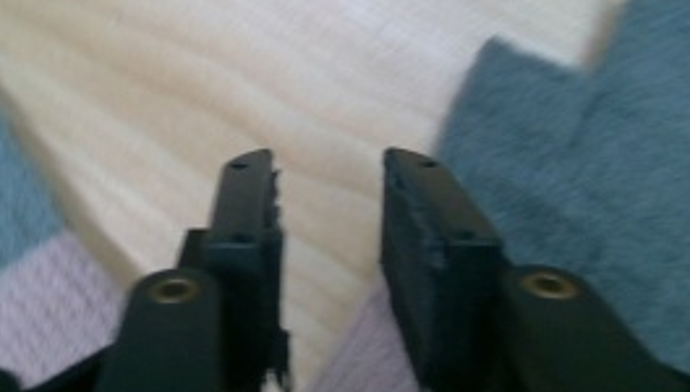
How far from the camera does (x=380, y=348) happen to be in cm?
13.5

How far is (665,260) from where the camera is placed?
0.14 m

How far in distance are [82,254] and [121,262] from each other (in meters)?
0.01

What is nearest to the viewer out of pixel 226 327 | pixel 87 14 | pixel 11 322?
pixel 226 327

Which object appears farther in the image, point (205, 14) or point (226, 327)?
point (205, 14)

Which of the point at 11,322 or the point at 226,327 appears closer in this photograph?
the point at 226,327

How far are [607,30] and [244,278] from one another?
0.414 feet

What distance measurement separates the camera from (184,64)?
157mm

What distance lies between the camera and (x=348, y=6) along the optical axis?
0.16m

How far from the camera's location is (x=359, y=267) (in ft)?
0.48

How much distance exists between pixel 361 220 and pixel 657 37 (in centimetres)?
8.6

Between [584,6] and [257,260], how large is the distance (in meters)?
0.12

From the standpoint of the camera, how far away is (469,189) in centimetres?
13.6

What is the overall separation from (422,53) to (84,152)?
9.8cm

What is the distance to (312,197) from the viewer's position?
150 millimetres

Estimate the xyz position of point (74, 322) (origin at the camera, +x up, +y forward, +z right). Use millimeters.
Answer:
(-32, 139, -68)

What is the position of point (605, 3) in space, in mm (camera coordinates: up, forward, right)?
(51, 156, 69)

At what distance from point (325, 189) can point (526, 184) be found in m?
0.05

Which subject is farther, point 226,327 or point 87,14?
point 87,14

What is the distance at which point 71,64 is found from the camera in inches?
6.23

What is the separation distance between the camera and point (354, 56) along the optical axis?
15.6 cm

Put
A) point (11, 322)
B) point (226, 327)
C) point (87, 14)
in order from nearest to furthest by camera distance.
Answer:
point (226, 327)
point (11, 322)
point (87, 14)

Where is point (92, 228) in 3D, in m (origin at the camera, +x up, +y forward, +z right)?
(-0.009, 0.151, -0.070)
